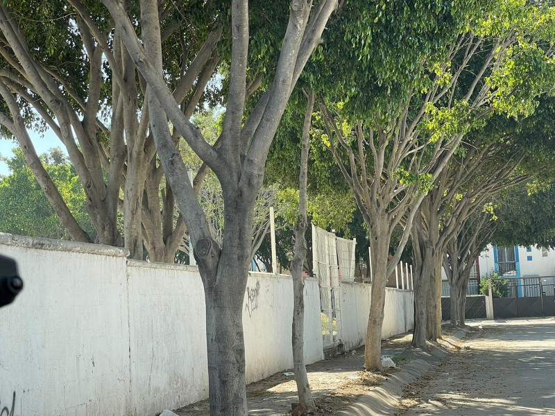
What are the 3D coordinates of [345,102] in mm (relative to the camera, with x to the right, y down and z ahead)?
(1103, -1713, 11961)

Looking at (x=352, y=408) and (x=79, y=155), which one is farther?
(x=79, y=155)

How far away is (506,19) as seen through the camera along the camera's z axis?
1451 cm

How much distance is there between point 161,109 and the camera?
7.87 meters

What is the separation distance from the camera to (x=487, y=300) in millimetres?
50094

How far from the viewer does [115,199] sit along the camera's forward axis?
1252cm

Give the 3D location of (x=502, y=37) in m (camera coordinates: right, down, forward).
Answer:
(4.97, -3.77, 16.19)

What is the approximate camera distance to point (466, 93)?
19047mm

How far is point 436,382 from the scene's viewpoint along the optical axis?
14.8 m

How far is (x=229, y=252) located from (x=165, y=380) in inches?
115

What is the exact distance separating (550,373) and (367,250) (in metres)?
25.0

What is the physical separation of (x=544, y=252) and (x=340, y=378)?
56099mm

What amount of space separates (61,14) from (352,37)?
5.91 metres

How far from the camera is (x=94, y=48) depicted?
1300 centimetres

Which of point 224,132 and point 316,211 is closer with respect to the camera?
point 224,132

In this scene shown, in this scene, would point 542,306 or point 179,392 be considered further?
point 542,306

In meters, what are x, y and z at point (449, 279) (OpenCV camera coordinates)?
(8.60, 3.60, 36.75)

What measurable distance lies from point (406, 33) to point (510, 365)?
9.43m

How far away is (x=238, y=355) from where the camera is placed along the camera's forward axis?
23.5 ft

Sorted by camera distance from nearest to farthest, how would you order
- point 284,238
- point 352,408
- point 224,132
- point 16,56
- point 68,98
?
1. point 224,132
2. point 352,408
3. point 16,56
4. point 68,98
5. point 284,238

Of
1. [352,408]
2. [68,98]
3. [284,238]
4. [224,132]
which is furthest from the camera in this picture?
[284,238]

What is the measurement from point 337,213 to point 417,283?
167 inches

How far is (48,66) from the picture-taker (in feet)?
46.4
